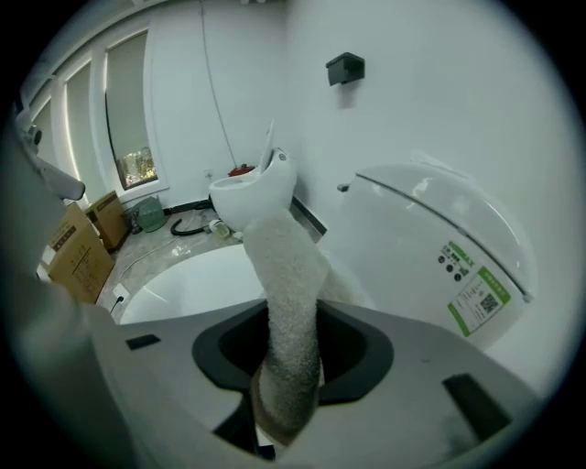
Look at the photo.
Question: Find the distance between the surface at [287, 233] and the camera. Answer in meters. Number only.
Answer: 0.117

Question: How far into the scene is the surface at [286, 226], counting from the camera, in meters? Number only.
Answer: 0.120

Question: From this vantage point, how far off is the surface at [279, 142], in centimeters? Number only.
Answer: 145.0

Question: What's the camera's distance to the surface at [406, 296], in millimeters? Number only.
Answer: 167

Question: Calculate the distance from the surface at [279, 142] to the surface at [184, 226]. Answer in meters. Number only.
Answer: 1.404

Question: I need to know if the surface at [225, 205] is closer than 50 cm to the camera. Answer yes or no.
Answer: No.

